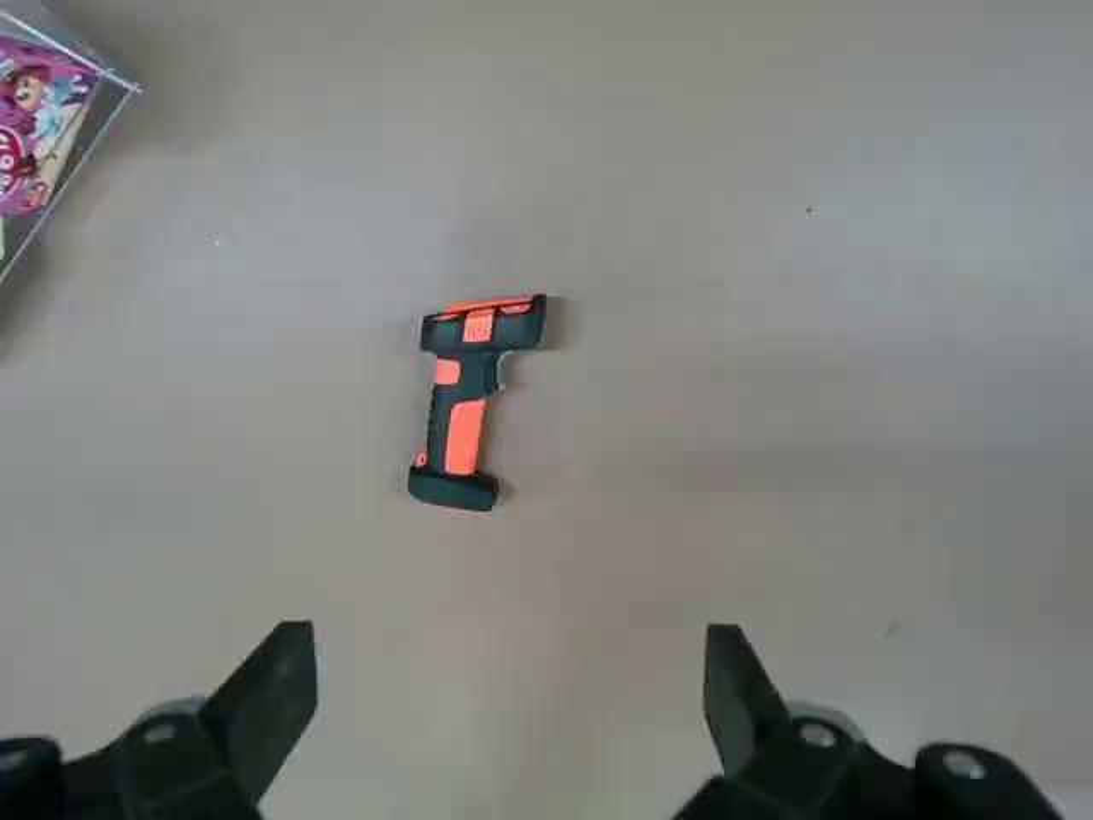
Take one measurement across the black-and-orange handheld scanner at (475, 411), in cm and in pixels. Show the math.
Actual span ≈ 18.0 cm
Opposite edges: (468, 509), (485, 301)
Span in pixels = sqrt((485 - 468)^2 + (509 - 301)^2) = 209 px
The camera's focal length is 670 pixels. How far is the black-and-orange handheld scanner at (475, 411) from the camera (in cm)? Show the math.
Depth = focal length * actual span / span in pixels = 670 * 18.0 / 209 = 57.7 cm
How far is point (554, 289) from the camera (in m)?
0.57
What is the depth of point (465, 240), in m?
0.57
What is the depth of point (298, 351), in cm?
59.1
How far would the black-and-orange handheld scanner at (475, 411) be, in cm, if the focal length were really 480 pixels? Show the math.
Depth = focal length * actual span / span in pixels = 480 * 18.0 / 209 = 41.3 cm
